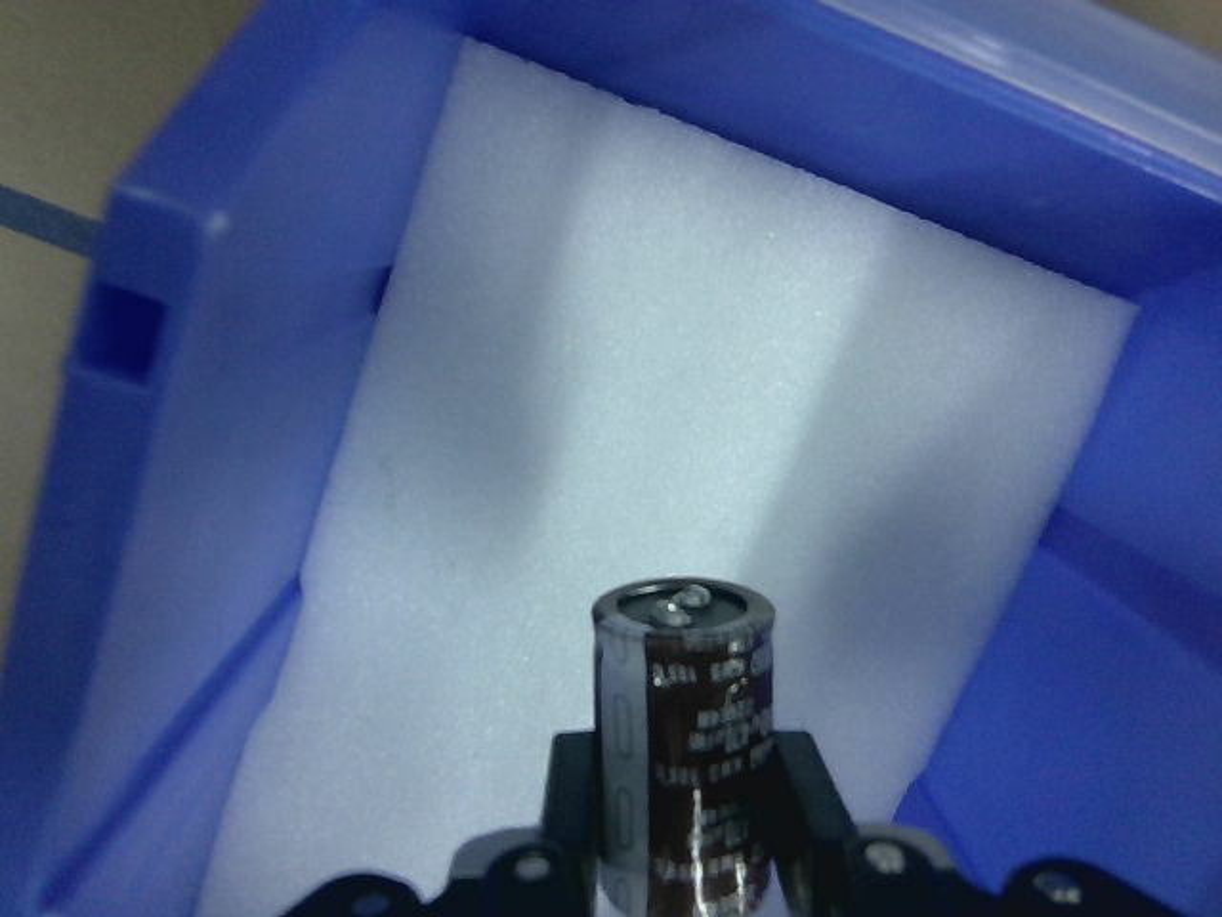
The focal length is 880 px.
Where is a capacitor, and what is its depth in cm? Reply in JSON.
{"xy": [680, 644], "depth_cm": 13.1}
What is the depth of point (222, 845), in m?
0.272
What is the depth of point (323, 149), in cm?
15.8
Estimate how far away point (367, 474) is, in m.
0.246
